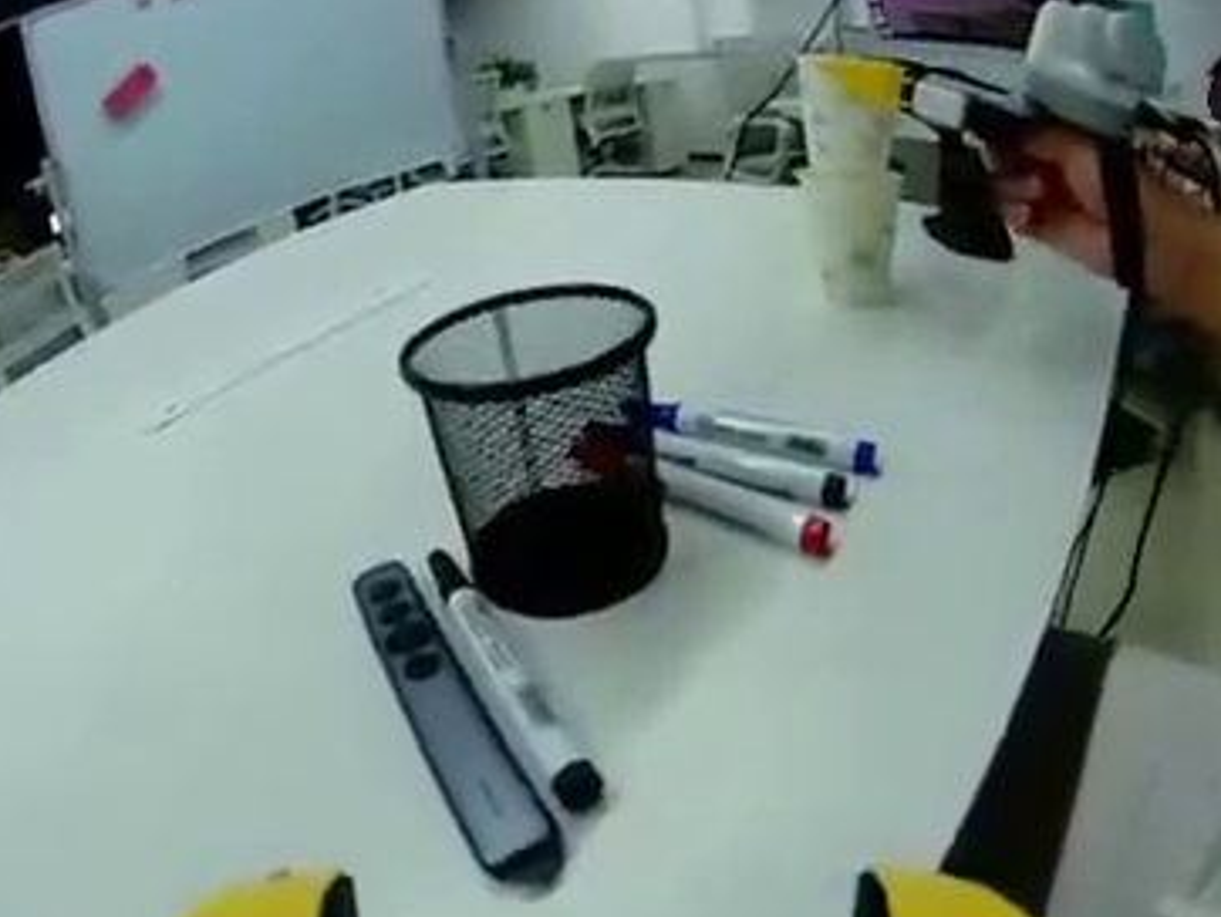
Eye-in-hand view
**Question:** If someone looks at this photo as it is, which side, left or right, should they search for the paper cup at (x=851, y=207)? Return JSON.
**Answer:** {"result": "right"}

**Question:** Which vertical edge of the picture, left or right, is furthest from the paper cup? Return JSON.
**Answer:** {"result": "left"}

